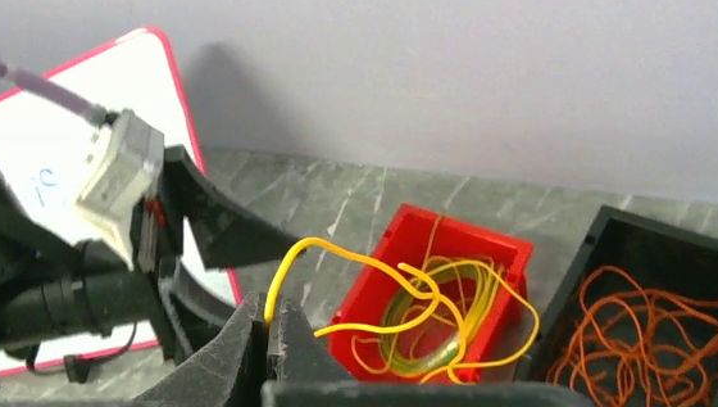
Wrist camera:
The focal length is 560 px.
1. between the spot at column 704, row 51 and the spot at column 121, row 54 which is further from camera
When the spot at column 704, row 51 and the spot at column 121, row 54 are compared by camera distance, the farther is the spot at column 121, row 54.
2. Which is the far one, the spot at column 358, row 200 or the spot at column 519, row 3?
Out of the spot at column 358, row 200 and the spot at column 519, row 3, the one further from the camera is the spot at column 358, row 200.
3. Between the spot at column 80, row 235 and the spot at column 321, row 167, how much farther out is the latter?
With the spot at column 80, row 235 set to zero depth, the spot at column 321, row 167 sits at 4.5 inches.
4. Give the depth of the spot at column 666, row 399 relative to the camera.
The photo places the spot at column 666, row 399 at a depth of 16.9 inches.
5. The spot at column 358, row 200 and the spot at column 666, row 399: distance?
The segment joining the spot at column 358, row 200 and the spot at column 666, row 399 has a length of 13.2 inches.
